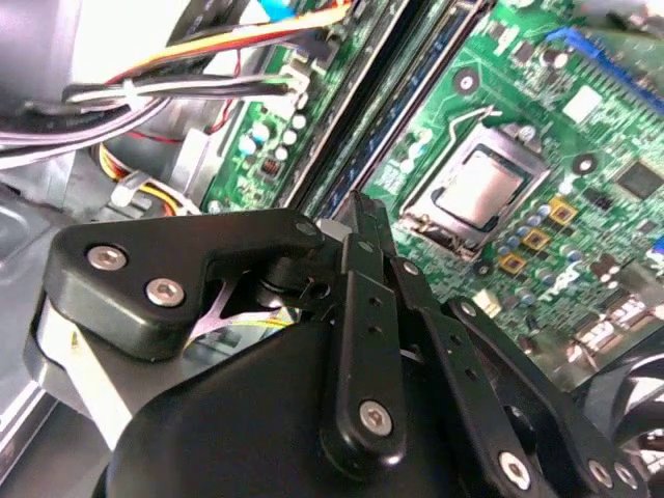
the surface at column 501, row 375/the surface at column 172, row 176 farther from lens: The surface at column 172, row 176.
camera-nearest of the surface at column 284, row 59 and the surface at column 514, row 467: The surface at column 514, row 467.
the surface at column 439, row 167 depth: 8 inches.
